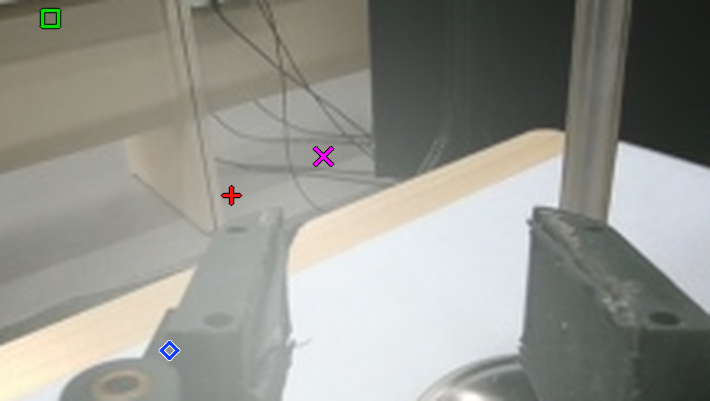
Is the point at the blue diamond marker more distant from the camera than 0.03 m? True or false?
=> True
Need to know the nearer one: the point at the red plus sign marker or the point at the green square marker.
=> The point at the green square marker
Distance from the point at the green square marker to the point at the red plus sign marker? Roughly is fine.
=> 0.7 m
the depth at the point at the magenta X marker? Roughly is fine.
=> 2.2 m
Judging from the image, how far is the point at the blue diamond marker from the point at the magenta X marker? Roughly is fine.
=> 2.1 m
